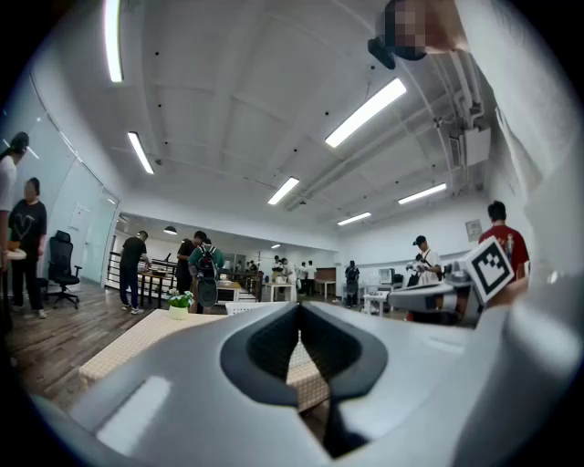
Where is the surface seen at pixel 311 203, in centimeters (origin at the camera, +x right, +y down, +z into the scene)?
(58.3, -91.8, 438.7)

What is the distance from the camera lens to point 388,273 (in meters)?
3.425

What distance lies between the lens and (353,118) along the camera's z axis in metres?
1.236

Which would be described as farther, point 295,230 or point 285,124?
point 295,230

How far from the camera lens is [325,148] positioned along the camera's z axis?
2.497 metres

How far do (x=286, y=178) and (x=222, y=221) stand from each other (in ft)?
7.089

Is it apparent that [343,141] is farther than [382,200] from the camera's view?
No

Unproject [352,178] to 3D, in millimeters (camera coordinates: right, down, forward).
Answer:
(1472, -1345, 3151)

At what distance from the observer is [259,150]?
270.3cm

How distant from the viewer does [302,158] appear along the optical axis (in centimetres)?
282.6

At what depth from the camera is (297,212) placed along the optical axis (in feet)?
16.361

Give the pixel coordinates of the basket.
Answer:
[245, 308]

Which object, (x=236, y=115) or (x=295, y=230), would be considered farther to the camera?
(x=295, y=230)

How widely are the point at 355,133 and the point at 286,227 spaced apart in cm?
333.0

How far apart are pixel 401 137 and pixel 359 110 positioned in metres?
1.439

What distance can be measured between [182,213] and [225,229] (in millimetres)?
1271

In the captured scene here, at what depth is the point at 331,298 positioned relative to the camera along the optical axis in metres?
4.927

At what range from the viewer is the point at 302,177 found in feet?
11.170
